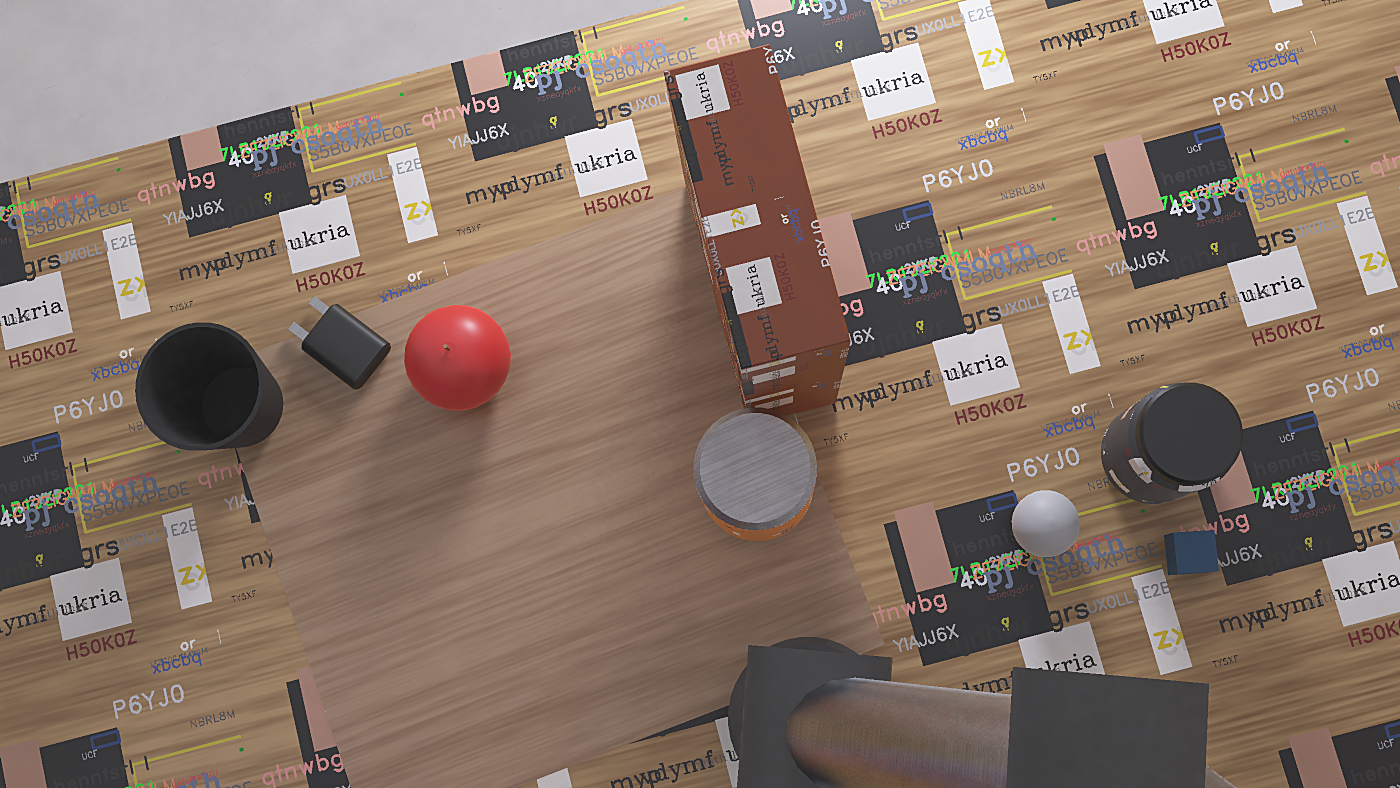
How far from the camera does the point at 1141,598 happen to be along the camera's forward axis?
1087 mm

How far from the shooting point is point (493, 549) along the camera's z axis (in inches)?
43.71

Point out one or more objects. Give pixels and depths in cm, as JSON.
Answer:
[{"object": "ball", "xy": [1045, 523], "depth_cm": 105.5}, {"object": "cup", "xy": [207, 390], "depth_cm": 113.1}]

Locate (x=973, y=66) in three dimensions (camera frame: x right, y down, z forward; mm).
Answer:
(187, -224, 1146)

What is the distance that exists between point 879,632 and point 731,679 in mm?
101

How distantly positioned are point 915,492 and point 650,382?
0.190 m

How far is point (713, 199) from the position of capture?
906mm

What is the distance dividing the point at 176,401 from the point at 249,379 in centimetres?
5.4

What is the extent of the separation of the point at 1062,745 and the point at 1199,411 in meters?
0.403

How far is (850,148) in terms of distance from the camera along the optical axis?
1.141 m

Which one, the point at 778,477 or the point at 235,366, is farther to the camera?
the point at 235,366

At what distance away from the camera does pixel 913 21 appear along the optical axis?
115.3cm

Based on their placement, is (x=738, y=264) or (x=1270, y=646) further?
(x=1270, y=646)

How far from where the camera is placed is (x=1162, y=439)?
3.245 ft

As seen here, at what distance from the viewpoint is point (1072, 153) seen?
113.3cm

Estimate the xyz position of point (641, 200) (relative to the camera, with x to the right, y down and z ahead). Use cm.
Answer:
(-4.0, -13.2, 114.2)

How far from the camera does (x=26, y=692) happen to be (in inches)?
43.70

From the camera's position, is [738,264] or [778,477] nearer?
[738,264]
